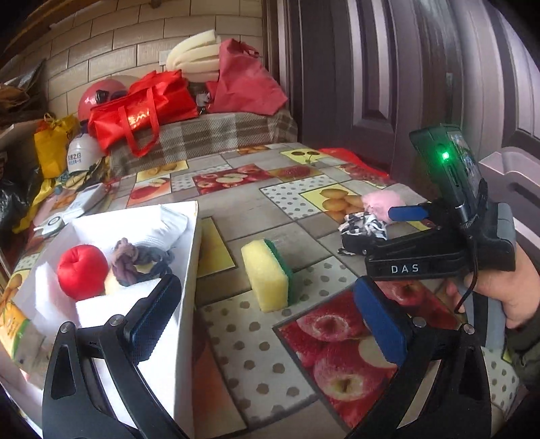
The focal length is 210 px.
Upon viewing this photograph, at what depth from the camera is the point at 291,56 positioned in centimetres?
69.8

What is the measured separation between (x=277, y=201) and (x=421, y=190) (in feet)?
1.396

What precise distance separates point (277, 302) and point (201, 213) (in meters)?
0.211

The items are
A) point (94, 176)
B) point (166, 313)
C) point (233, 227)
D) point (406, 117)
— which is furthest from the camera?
point (94, 176)

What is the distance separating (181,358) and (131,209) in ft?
0.748

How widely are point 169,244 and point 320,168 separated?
39.6cm

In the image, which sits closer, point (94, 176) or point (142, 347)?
point (142, 347)

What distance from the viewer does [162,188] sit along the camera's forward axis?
423 mm

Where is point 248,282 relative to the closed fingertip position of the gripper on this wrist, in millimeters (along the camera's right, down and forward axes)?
(-19, 28, 75)

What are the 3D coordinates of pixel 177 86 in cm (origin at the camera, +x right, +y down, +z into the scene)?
(-32.0, -48.0, 58.1)

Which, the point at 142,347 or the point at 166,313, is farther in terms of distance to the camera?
the point at 166,313

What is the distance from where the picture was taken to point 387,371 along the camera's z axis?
0.363ft

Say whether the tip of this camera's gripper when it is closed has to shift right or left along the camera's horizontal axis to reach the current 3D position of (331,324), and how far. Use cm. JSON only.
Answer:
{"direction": "right", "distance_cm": 5.6}

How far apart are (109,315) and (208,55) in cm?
86.0

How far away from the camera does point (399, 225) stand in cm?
27.7

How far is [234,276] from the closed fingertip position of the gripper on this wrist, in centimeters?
9.2

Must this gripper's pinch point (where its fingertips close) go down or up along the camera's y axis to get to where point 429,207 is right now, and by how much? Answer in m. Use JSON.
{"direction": "up", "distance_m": 0.049}

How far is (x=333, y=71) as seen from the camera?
72.2 centimetres

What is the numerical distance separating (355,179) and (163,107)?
2.053 feet

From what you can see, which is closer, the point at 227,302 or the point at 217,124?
the point at 227,302

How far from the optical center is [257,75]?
2.115ft

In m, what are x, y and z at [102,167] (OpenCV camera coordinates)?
(-0.648, -0.211, 0.610)

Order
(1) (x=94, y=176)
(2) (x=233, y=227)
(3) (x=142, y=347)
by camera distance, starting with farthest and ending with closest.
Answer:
(1) (x=94, y=176) → (2) (x=233, y=227) → (3) (x=142, y=347)

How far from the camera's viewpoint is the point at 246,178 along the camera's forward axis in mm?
440

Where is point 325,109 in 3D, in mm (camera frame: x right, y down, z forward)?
(258, -493, 800)

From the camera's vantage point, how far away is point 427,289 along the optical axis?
17.0cm

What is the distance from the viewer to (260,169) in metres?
0.491
